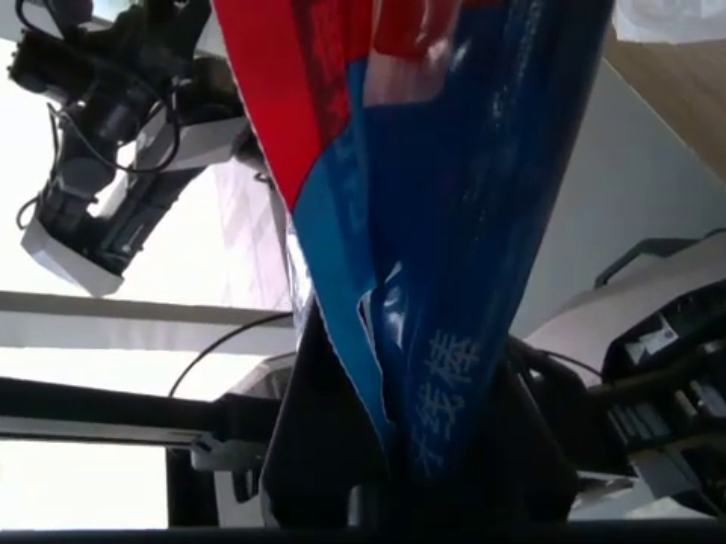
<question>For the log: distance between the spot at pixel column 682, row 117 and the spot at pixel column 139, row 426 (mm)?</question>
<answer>482 mm</answer>
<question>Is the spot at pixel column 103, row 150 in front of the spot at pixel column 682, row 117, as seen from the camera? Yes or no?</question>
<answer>no</answer>
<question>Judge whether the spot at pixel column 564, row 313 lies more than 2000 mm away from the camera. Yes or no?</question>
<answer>no</answer>
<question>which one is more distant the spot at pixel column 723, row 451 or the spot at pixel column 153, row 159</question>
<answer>the spot at pixel column 723, row 451</answer>
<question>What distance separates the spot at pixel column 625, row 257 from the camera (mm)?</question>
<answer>1126 mm</answer>
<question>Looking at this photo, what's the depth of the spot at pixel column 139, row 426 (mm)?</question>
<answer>344 mm</answer>
